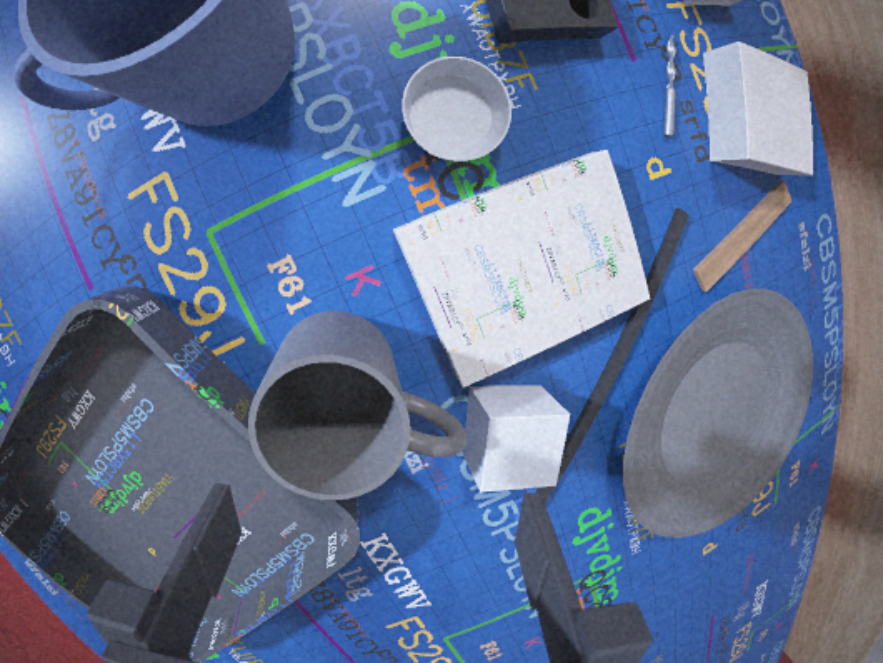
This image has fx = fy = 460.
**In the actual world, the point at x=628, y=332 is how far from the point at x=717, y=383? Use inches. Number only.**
4.1

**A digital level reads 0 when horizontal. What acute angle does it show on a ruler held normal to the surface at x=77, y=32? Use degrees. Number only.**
0

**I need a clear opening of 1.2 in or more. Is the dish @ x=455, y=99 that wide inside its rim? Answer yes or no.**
Yes.

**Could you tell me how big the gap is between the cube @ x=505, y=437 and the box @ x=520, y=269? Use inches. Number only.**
0.4

